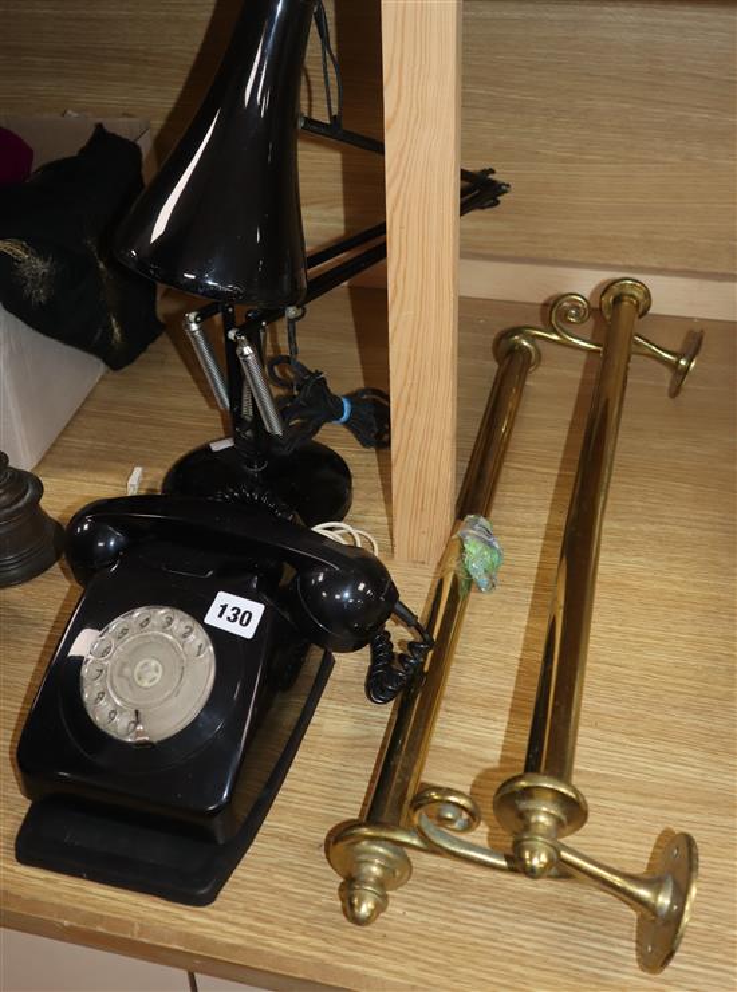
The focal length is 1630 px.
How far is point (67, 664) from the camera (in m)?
0.901
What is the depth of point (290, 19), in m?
0.883
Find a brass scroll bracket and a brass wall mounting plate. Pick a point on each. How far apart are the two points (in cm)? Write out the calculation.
Brass scroll bracket: pixel (461, 817), depth ≈ 82.7 cm
Brass wall mounting plate: pixel (672, 902), depth ≈ 82.0 cm
Gap in the image plane ≈ 11.4 cm
Depth gap = 82.7 − 82.0 = 0.7 cm
Distance = √(gap in the image plane² + depth gap²) = √(11.4² + 0.7²) = 11.4 cm
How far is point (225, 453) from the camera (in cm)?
110.3
